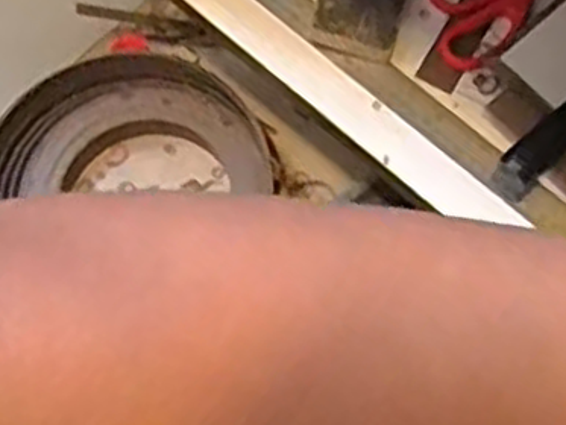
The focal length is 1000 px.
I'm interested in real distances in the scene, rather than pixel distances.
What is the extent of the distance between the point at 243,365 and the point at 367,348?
0.079 ft

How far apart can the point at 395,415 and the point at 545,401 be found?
3.1 centimetres

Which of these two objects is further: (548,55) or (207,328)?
(548,55)

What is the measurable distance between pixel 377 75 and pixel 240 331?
0.524 m

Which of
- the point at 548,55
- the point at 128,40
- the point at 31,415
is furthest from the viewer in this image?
the point at 128,40

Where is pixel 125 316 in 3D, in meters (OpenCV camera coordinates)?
(-0.029, 0.019, 0.189)

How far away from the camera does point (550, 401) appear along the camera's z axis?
0.195 metres

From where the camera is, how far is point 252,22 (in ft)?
2.384

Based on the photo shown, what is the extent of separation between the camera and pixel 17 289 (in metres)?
0.192

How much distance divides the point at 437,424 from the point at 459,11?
56.1cm

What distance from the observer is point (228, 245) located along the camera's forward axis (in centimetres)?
20.3

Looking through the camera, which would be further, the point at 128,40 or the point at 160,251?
the point at 128,40

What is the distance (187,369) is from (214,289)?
16mm

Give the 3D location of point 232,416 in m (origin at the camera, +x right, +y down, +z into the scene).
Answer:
(-0.009, 0.038, 0.189)

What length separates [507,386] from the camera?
0.639 ft

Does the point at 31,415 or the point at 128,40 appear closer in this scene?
the point at 31,415

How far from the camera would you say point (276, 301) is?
0.633ft

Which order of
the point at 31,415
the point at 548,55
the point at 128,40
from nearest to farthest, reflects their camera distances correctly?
the point at 31,415 < the point at 548,55 < the point at 128,40

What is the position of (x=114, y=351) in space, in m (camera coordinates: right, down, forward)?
(-0.030, 0.025, 0.186)

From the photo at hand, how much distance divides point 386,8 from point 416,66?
1.78 inches

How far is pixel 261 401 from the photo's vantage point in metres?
0.189

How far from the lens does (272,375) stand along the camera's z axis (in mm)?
190

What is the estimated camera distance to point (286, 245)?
201mm
